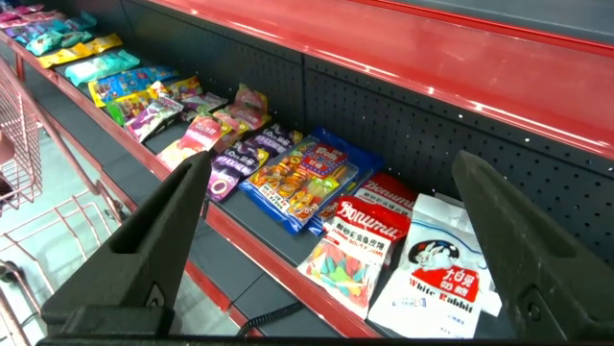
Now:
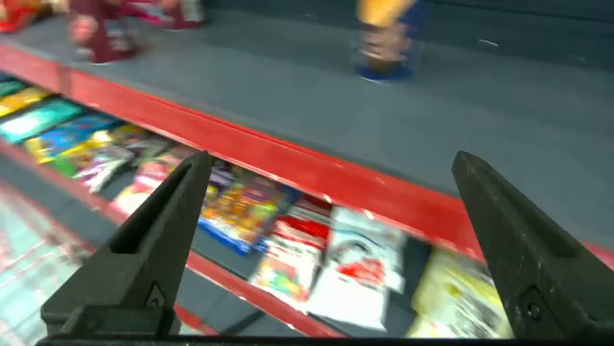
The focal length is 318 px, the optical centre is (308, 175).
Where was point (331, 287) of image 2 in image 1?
[403, 294]
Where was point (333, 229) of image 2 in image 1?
[413, 221]
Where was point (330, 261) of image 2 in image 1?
[405, 261]
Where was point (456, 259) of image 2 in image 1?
hidden
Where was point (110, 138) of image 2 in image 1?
[165, 90]
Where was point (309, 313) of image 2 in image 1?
[366, 320]
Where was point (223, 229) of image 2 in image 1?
[272, 199]
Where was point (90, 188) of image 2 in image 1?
[139, 138]
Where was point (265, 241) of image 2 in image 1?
[322, 222]
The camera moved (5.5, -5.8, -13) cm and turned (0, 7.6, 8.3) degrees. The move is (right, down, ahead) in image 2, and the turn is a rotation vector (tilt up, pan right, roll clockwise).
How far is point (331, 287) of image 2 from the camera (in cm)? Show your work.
Same point in image 1: (403, 294)
Lens distortion: small
With the camera's turn undone = (403, 294) rotated by (0, -7.6, -8.3) degrees = (374, 279)
Shift in x = 374 - 331 = 43 px
Pixels from centre = 374 - 308 = 66 px
Depth = (focal length × move right - pixels from centre × move ahead) / shift = (318 × 5.5 - 66 × (-13)) / 43 = (1749 - (-858)) / 43 = 2607 / 43 = 60.6 cm
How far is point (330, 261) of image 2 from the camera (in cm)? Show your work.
Same point in image 1: (405, 261)
Lens distortion: small
With the camera's turn undone = (405, 261) rotated by (0, -7.6, -8.3) degrees = (371, 247)
Shift in x = 371 - 330 = 41 px
Pixels from centre = 371 - 308 = 63 px
Depth = (focal length × move right - pixels from centre × move ahead) / shift = (318 × 5.5 - 63 × (-13)) / 41 = (1749 - (-819)) / 41 = 2568 / 41 = 62.6 cm
